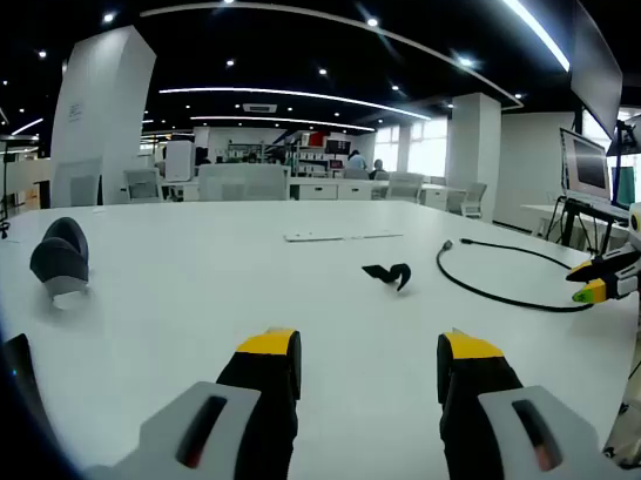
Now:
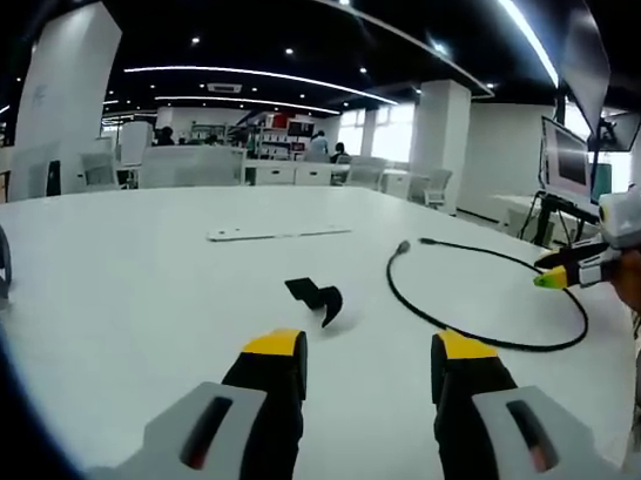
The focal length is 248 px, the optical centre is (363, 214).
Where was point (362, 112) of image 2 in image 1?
[396, 128]
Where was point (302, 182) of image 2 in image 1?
[344, 198]
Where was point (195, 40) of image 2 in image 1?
[230, 63]
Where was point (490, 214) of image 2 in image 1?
[524, 224]
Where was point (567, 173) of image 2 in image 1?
[586, 178]
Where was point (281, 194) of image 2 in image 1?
[334, 207]
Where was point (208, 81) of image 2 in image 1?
[243, 101]
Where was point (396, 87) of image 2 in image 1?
[427, 102]
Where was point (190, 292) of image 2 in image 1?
[287, 275]
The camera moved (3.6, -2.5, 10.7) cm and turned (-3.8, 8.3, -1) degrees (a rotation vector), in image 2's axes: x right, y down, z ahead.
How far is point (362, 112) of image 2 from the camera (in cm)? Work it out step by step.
In image 1: (396, 128)
Lens distortion: too large to triangulate
Depth ≈ 601.7 cm
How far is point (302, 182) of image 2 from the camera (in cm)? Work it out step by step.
In image 1: (344, 198)
Lens distortion: small
With the camera's turn undone = (344, 198) rotated by (3.8, -8.3, 1) degrees = (307, 180)
Disparity in x = 307 − 302 = 5 px, too small to triangulate
Depth ≈ 246.3 cm
